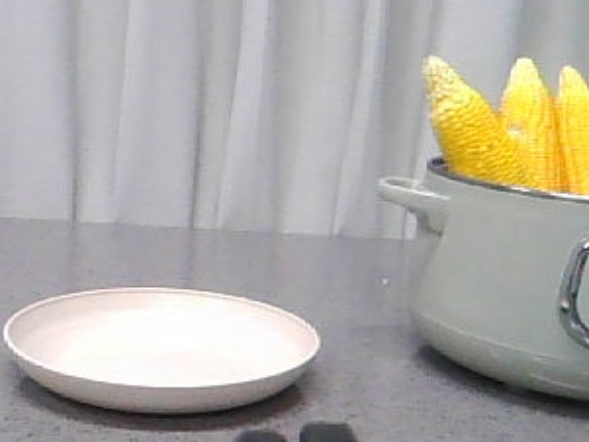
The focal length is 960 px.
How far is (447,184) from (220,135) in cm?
46.8

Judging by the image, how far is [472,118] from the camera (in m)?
0.627

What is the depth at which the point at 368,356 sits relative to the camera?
664 millimetres

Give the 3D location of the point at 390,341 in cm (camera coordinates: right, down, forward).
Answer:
(7.0, 8.8, 70.4)

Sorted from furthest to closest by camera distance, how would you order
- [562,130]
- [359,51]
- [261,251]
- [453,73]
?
[359,51]
[261,251]
[562,130]
[453,73]

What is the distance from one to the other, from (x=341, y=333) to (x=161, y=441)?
23.5cm

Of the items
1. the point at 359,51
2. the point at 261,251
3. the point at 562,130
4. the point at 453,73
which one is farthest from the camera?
the point at 359,51

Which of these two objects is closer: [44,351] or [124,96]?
[44,351]

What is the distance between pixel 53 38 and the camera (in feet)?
3.285

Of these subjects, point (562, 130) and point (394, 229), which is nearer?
point (562, 130)

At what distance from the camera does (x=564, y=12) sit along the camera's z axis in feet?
3.514

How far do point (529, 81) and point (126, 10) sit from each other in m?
0.452

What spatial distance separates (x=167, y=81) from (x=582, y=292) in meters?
0.587

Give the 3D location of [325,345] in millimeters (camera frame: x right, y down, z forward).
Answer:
(22, 88, 680)

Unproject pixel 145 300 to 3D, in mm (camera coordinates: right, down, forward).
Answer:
(-104, 56, 680)

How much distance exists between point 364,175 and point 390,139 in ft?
0.162

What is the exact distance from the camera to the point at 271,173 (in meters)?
1.057

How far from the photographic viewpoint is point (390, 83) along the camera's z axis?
1055 millimetres

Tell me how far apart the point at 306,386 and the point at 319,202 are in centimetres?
50.0

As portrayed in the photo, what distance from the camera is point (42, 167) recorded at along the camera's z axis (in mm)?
1028

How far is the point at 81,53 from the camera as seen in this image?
102.1cm

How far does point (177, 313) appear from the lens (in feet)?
2.222
